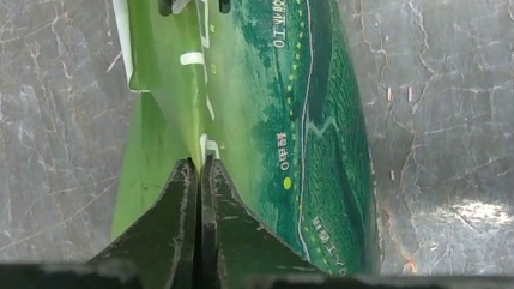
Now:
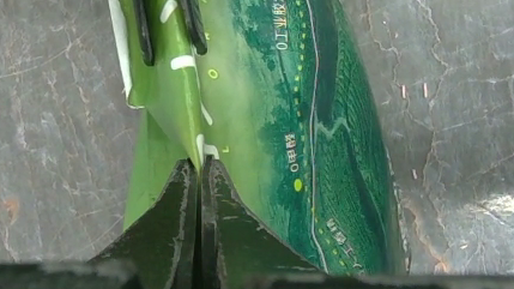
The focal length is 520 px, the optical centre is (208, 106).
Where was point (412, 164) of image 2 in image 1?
[391, 166]
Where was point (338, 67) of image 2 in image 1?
[336, 64]
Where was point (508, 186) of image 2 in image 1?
[480, 193]
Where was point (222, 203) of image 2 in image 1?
on the gripper
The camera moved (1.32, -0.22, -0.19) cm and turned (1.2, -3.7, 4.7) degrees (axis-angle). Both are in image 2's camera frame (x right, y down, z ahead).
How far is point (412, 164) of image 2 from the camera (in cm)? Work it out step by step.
Match in image 1: (391, 166)
Lens distortion: small
Corrected for the turn = (391, 166) rotated by (-1.2, 3.7, -4.7) degrees = (435, 162)
Parallax in x = 435 - 412 = 23 px
Pixels from centre = 435 - 208 = 227 px
Depth = (focal length * move right - pixels from centre * move ahead) / parallax = (520 * 1.32 - 227 * (-0.19)) / 23 = (686.4 - (-43.13)) / 23 = 729.53 / 23 = 31.7 cm
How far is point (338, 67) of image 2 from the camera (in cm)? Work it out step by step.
Match in image 1: (336, 64)
Lens distortion: small
Corrected for the turn = (336, 64) rotated by (-1.2, 3.7, -4.7) degrees = (368, 62)
Parallax in x = 368 - 338 = 30 px
Pixels from centre = 368 - 208 = 160 px
Depth = (focal length * move right - pixels from centre * move ahead) / parallax = (520 * 1.32 - 160 * (-0.19)) / 30 = (686.4 - (-30.4)) / 30 = 716.8 / 30 = 23.9 cm
